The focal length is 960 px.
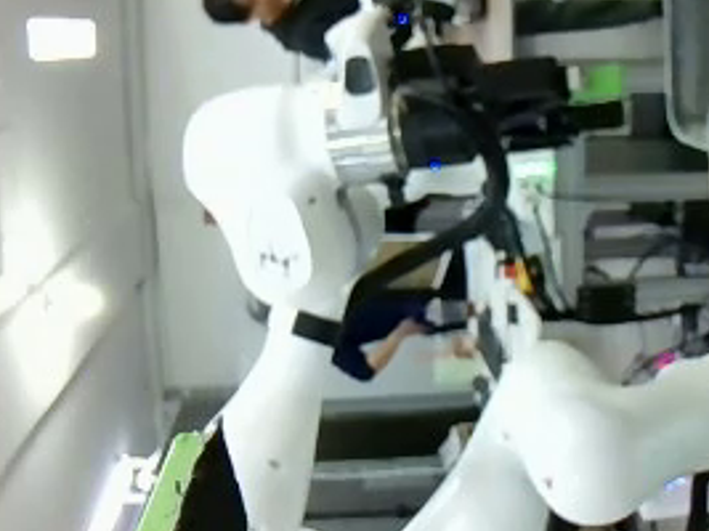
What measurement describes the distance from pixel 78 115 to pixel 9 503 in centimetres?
191.7

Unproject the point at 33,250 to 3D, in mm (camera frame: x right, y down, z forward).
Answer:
(-1306, -42, 3812)

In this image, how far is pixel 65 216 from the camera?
168.01 inches

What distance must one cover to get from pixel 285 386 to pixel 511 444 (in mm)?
219

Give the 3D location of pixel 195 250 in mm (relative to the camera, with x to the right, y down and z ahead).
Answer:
(-962, -79, 5821)

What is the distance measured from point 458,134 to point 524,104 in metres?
0.052

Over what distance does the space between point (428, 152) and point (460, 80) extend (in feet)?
0.191

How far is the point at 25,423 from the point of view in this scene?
3.576 m

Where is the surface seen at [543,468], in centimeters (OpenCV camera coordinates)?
(16.1, 17.9, 82.7)

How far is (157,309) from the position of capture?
19.244 feet

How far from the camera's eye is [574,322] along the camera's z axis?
2.453 meters

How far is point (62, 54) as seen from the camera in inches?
166.59

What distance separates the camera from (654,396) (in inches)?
33.29

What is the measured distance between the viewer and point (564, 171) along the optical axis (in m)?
2.270

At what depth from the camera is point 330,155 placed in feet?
2.369

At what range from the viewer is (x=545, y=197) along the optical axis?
7.694 ft
